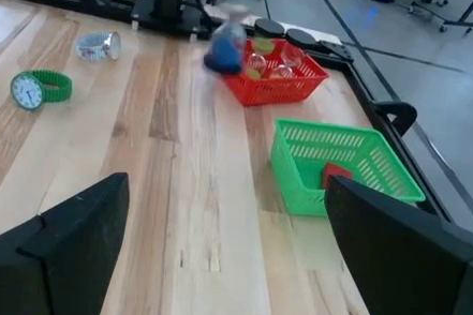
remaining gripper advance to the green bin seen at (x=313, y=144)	32.1 cm.
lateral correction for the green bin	14.1 cm to the right.
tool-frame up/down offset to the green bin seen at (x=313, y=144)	12.2 cm down.
